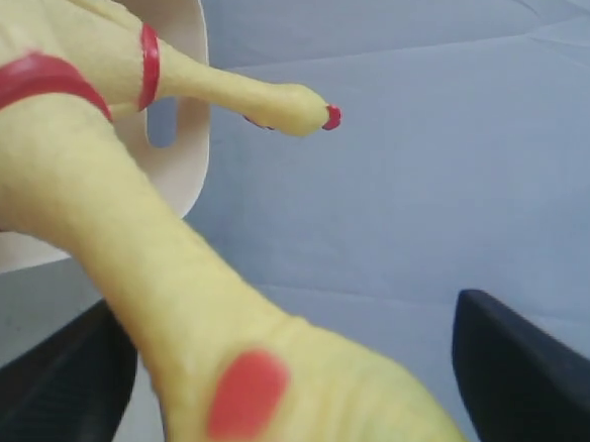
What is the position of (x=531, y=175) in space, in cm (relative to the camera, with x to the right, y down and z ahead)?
(20.8, -4.1, 43.7)

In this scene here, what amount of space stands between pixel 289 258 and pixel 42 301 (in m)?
0.251

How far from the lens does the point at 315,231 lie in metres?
0.543

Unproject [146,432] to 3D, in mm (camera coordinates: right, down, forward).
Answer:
(-158, 225, 550)

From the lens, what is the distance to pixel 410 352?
52.5 centimetres

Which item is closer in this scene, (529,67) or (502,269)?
(529,67)

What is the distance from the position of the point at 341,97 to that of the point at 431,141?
10.1cm

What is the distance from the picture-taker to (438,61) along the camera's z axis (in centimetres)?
45.1

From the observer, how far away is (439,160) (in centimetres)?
46.9

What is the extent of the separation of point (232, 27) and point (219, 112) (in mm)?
93

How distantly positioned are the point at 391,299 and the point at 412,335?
0.042 m

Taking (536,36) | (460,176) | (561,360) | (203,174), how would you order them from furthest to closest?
1. (460,176)
2. (536,36)
3. (203,174)
4. (561,360)

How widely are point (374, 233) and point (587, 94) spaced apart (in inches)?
8.81

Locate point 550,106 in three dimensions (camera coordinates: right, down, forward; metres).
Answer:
(0.216, -0.097, 0.420)

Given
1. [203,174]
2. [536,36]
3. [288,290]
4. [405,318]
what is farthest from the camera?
[288,290]

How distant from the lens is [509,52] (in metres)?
0.424

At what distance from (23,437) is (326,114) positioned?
0.312 meters

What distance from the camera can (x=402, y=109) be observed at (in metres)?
0.474

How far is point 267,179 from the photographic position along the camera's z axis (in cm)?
55.5

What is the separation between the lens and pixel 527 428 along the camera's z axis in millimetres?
89

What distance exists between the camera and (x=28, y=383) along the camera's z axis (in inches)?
3.13

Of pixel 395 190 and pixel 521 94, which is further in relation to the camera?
pixel 395 190

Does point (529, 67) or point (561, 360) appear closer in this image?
point (561, 360)
